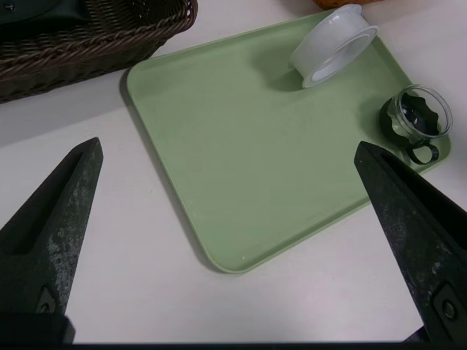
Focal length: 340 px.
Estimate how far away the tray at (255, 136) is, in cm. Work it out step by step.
Actual size ≈ 27.0 cm
Edges: (244, 34), (333, 222)
Size in pixels = √((333 - 244)² + (222 - 34)²) = 208 px
Depth = focal length × actual size / size in pixels = 340 × 27.0 / 208 = 44.1 cm
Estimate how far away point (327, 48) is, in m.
0.377
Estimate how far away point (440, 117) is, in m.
0.432
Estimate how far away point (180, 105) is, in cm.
41.1
